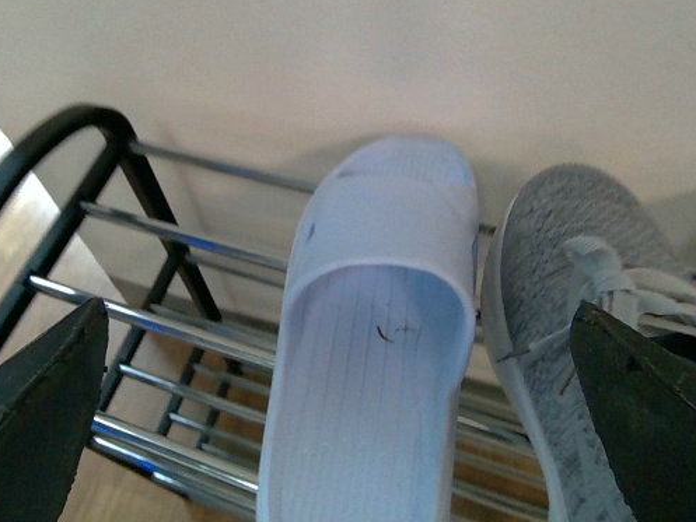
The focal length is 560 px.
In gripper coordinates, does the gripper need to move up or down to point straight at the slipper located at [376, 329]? Down.
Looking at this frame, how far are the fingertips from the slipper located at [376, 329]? 20.1 centimeters.
